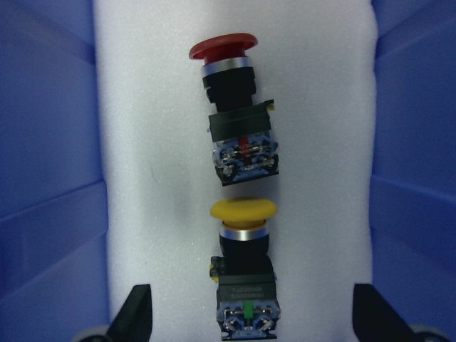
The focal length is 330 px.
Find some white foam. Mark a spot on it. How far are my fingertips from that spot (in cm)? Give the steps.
Where the fingertips would meet: at (255, 290), depth ≈ 16.0 cm
White foam: at (312, 57), depth ≈ 20.2 cm
Forward = object depth − fingertip depth = 20.2 − 16.0 = 4.2 cm
Right of the fingertips ≈ 3.8 cm
Down from the fingertips ≈ -12.8 cm
Total distance = √(forward² + right² + down²) = √(4.2² + 3.8² + (-12.8)²) = 14.0 cm
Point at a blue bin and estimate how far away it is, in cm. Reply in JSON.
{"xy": [53, 188], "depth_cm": 15.8}
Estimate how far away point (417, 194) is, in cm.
16.1
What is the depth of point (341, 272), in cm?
21.6
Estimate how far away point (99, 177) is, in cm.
20.7
